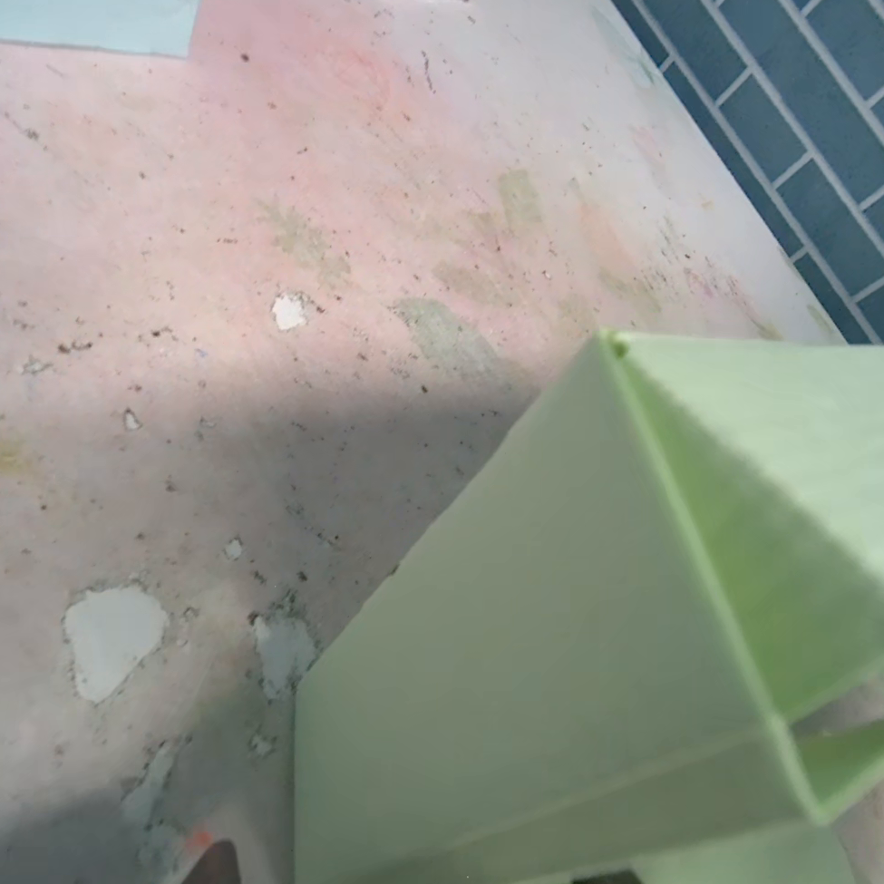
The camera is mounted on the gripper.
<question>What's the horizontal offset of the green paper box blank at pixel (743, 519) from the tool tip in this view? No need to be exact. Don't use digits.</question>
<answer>Thirty-four millimetres to the right</answer>
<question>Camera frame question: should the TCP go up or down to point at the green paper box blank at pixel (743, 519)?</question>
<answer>Up</answer>
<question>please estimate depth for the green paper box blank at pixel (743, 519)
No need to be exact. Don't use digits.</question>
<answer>Fifty-nine millimetres</answer>
